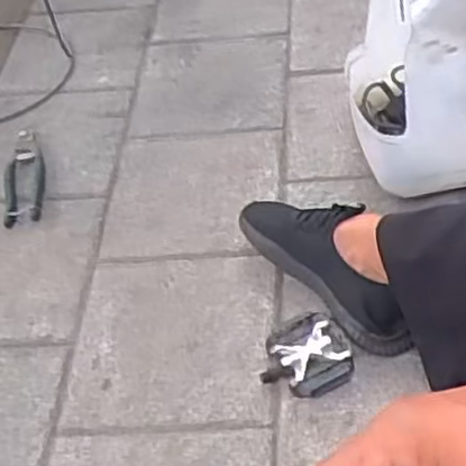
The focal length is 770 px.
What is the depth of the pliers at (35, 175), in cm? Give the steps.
Edges: (31, 131), (31, 221)
Physical size across the line of sight ~ 13.2 cm
Size in the image = 221 - 131 = 90 px
Distance from the camera = focal length * physical size / size in the image = 770 * 13.2 / 90 = 112.9 cm
